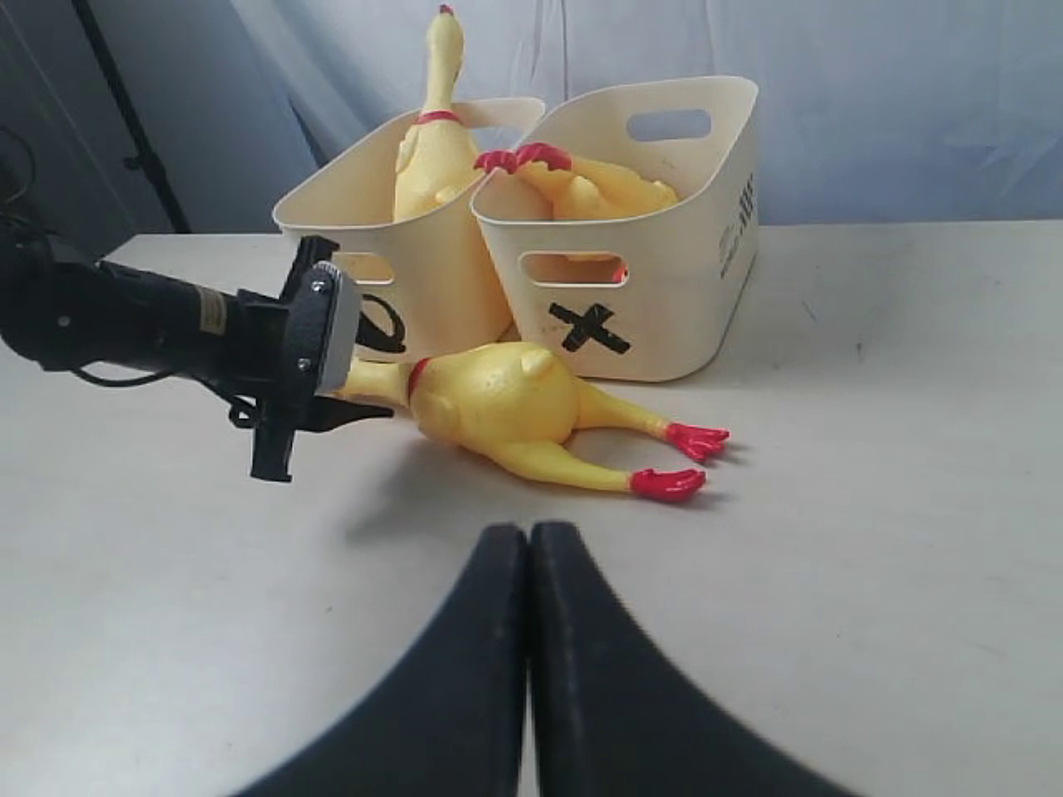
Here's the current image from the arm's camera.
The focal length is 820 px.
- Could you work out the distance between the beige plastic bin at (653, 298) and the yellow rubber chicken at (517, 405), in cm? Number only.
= 12
